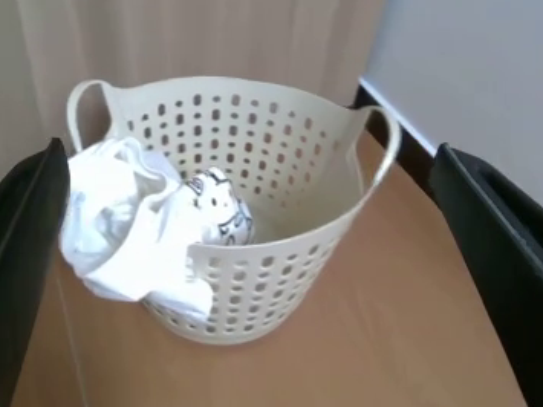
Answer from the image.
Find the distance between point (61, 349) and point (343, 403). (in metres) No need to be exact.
Around 0.48 metres.
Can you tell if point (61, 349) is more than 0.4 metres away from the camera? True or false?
True.
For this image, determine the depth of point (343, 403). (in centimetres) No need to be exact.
The depth is 85 centimetres.
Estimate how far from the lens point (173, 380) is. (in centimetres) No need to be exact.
83 centimetres from the camera.
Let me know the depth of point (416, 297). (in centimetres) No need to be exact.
The camera is 101 centimetres from point (416, 297).
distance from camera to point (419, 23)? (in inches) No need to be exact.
Somewhere near 43 inches.
